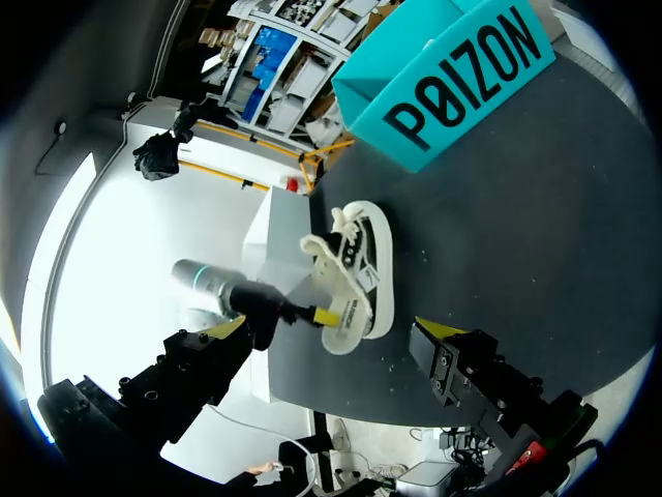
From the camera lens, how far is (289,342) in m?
0.640

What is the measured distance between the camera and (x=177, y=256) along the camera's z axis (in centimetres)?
147.7

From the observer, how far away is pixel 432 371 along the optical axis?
79 millimetres

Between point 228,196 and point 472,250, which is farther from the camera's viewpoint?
point 228,196

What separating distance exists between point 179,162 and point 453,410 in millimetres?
1889

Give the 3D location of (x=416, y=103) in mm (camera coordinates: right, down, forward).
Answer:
(118, -196, 239)

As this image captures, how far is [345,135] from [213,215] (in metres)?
1.593

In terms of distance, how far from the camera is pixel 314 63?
1.489 metres

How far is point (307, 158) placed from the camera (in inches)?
90.88

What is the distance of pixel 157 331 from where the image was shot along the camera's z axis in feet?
3.781

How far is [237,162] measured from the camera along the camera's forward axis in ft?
7.008

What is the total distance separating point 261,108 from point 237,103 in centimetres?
61.2

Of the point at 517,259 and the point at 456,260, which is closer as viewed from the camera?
the point at 517,259

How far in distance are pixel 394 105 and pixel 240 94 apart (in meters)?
3.258

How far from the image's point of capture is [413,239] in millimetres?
340

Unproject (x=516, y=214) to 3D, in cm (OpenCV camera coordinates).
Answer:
(22.9, -3.7, 19.5)

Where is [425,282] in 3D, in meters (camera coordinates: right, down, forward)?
(0.141, 0.055, 0.300)

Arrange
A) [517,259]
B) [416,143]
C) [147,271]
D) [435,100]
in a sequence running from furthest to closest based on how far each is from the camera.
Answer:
[147,271] → [416,143] → [435,100] → [517,259]

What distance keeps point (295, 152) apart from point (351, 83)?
1.953 m

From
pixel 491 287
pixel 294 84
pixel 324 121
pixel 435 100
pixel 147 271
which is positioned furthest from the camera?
pixel 324 121

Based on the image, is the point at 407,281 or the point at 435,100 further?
the point at 407,281

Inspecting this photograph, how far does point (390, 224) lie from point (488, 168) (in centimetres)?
20.6

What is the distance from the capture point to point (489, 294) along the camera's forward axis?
0.210 meters
